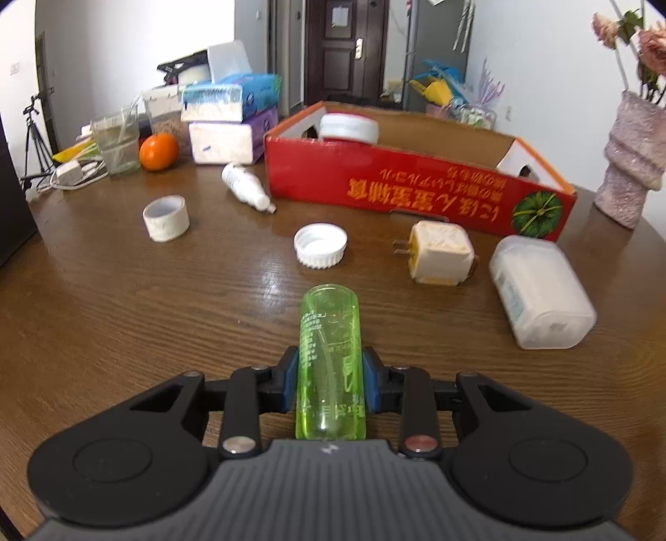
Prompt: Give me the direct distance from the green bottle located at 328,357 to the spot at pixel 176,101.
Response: 47.3 cm

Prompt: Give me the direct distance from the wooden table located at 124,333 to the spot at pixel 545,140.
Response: 156.4 cm

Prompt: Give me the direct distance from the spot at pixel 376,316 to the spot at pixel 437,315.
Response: 4.5 cm

